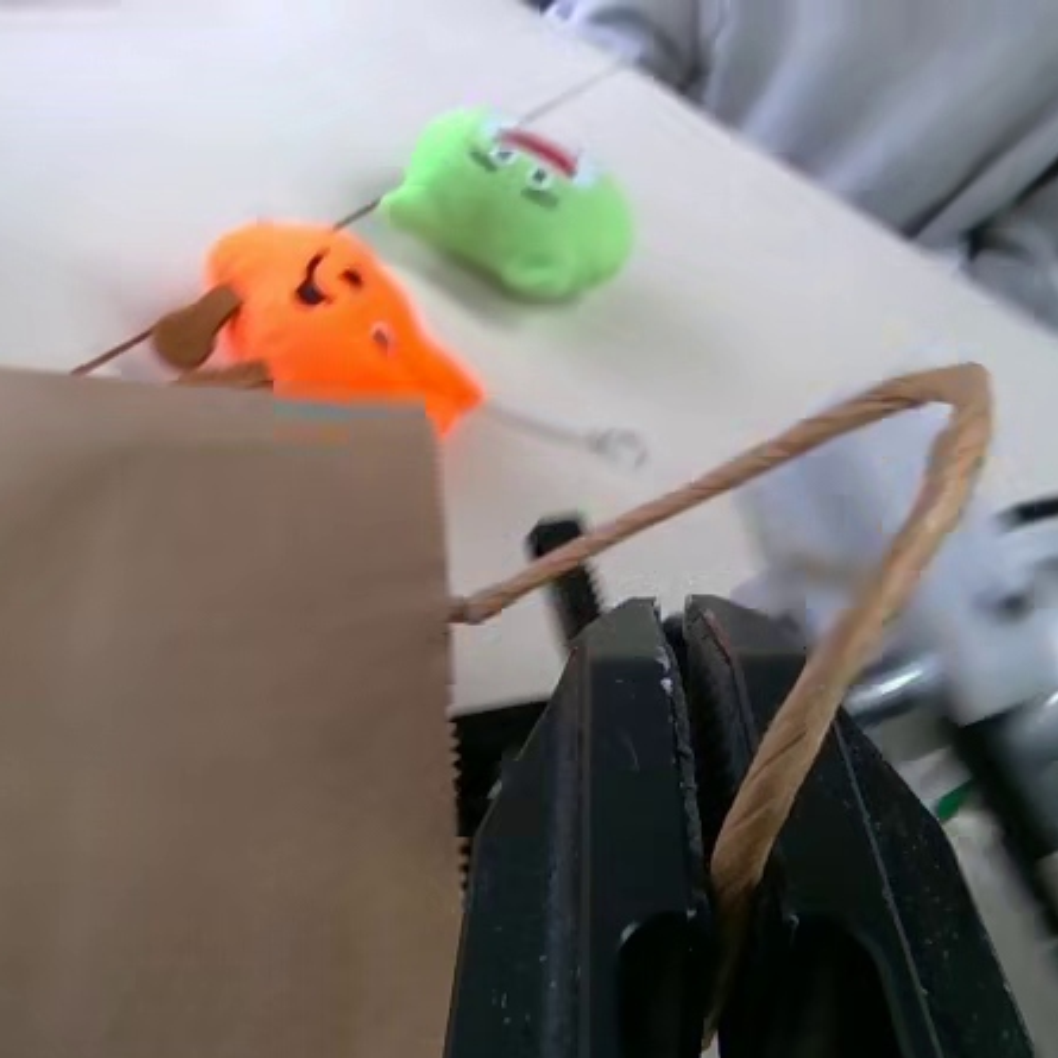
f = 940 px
Question: Because of the orange plush toy at (x=305, y=307), which side of the frame is the safe lane, left or right?
Answer: right

Question: From the viewpoint of someone standing in front of the camera but facing away from the lens, on which side, right or left, does the orange plush toy at (x=305, y=307) sit relative to the green toy at (x=507, y=200)?
Answer: left

